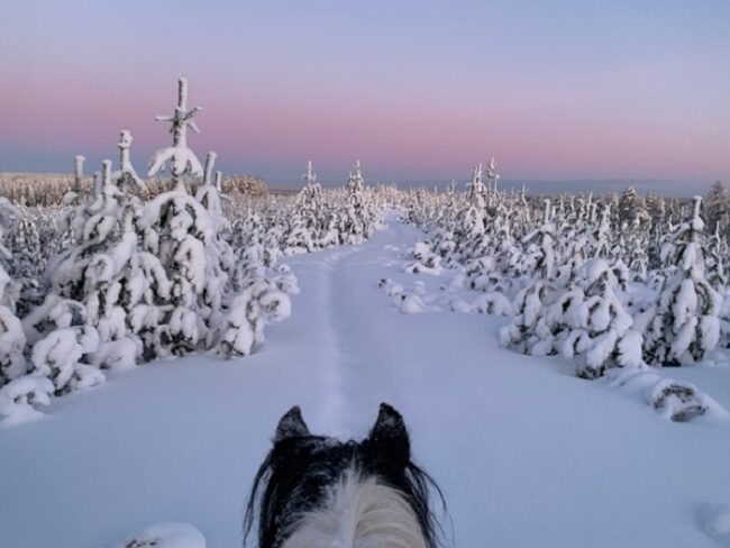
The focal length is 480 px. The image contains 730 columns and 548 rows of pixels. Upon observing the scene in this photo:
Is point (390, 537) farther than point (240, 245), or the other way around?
point (240, 245)

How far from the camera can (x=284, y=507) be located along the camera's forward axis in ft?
4.25

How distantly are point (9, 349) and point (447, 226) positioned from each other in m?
38.2

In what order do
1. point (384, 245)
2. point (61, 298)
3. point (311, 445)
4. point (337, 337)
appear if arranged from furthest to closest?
point (384, 245), point (337, 337), point (61, 298), point (311, 445)

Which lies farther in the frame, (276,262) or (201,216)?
(276,262)

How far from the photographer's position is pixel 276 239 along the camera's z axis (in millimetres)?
34312

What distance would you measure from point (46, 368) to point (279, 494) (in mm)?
6616

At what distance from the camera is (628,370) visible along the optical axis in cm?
727

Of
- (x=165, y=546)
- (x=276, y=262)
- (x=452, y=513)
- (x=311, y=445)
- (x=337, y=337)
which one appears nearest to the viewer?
(x=311, y=445)

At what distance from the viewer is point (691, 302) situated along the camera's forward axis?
863cm

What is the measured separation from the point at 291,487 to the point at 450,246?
30117 millimetres

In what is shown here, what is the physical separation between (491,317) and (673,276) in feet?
14.8

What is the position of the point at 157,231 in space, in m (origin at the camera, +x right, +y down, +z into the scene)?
(-4.00, -0.81, 9.33)

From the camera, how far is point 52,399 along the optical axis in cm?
658

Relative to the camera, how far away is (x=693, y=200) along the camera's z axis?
869 centimetres

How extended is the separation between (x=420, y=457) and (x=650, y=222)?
205ft

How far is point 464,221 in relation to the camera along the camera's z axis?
31.3 metres

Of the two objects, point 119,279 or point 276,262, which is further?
point 276,262

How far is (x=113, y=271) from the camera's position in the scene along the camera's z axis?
812cm

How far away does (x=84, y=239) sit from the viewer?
338 inches

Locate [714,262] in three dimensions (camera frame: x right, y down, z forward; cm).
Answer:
(1142, -38, 1578)

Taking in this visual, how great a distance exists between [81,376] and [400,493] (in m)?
7.10

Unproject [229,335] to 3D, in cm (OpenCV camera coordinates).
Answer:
(-239, 108, 855)
